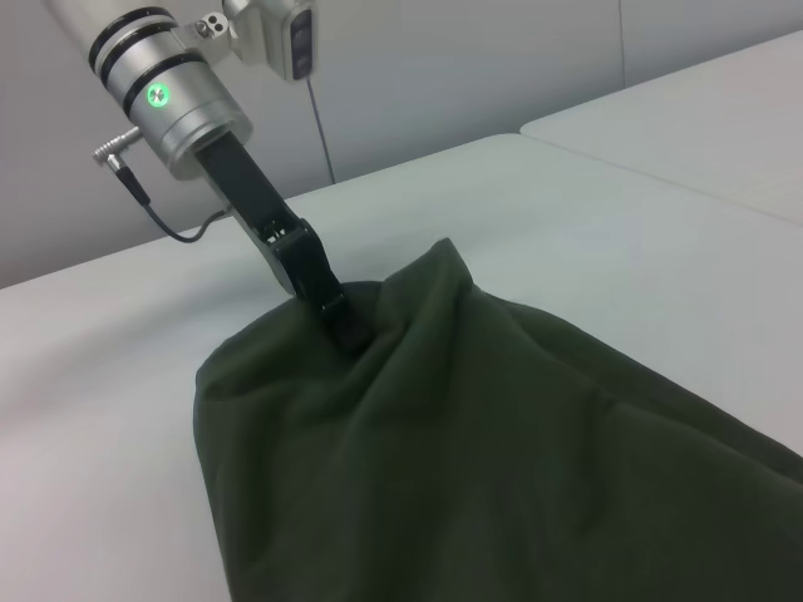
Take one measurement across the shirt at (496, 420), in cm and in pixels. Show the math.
Real size ≈ 30.1 cm
Edges: (193, 420), (738, 420)
Size in the image = 738 - 193 = 545 px
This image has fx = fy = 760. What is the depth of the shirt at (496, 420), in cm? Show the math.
Distance = focal length · real size / size in the image = 760 · 30.1 / 545 = 42.0 cm
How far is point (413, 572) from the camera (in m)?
0.322
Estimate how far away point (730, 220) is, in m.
0.571
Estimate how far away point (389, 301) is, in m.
0.545
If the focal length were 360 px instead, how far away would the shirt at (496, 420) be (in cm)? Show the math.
Distance = focal length · real size / size in the image = 360 · 30.1 / 545 = 19.9 cm
